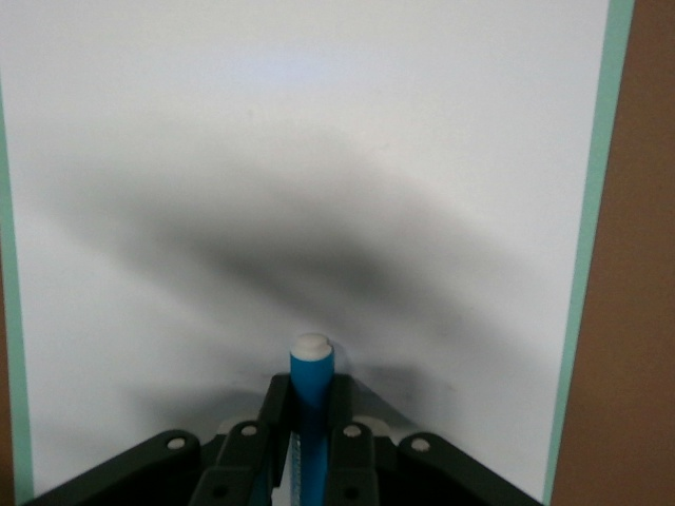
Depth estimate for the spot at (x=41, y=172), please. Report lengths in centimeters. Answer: Approximately 14.6cm.
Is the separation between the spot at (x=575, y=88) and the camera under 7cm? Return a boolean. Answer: False
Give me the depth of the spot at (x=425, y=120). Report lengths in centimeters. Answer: Approximately 14.6cm.
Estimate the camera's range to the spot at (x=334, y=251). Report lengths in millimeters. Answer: Approximately 152mm.
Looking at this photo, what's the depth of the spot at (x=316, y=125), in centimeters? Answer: Approximately 14.5cm.
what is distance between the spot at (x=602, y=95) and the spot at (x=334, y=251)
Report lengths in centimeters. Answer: Approximately 11.2cm.
